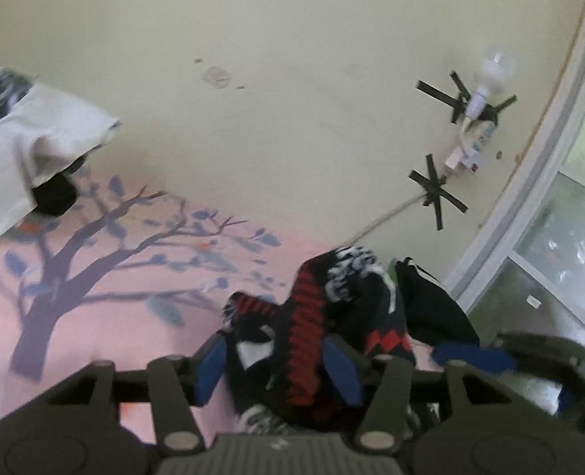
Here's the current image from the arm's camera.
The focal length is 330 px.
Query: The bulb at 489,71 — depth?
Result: 48.7 centimetres
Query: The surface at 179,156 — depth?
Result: 49.2 centimetres
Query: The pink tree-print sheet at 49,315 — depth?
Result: 18.6 centimetres
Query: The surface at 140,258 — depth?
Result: 32.3 centimetres
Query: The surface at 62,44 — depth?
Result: 35.4 centimetres
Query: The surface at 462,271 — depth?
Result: 81.2 centimetres
